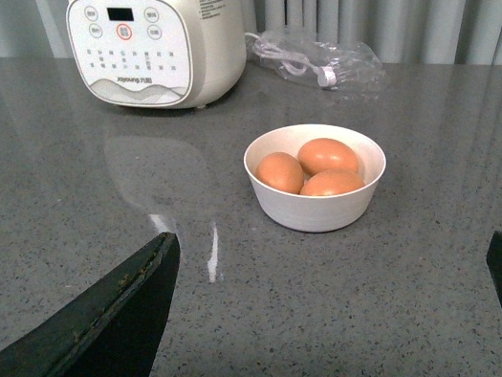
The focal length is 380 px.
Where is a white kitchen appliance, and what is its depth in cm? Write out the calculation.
Location: (155, 26)
Opposite edges: (66, 21), (239, 5)
Span in pixels = √((239 − 66)² + (21 − 5)²) = 174 px
Actual span ≈ 20.9 cm
Depth = focal length × actual span / span in pixels = 380 × 20.9 / 174 = 45.6 cm
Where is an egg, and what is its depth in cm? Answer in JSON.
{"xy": [278, 169], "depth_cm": 31.4}
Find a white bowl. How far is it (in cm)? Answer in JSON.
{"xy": [315, 214], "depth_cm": 28.7}
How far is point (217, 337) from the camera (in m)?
0.229
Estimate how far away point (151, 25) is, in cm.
43.0
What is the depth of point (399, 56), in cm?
72.0
